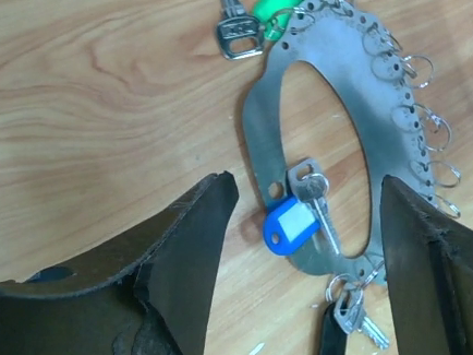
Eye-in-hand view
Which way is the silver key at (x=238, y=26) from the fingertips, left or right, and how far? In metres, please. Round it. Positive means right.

-0.03

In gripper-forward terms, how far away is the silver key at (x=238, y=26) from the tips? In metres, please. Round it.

0.11

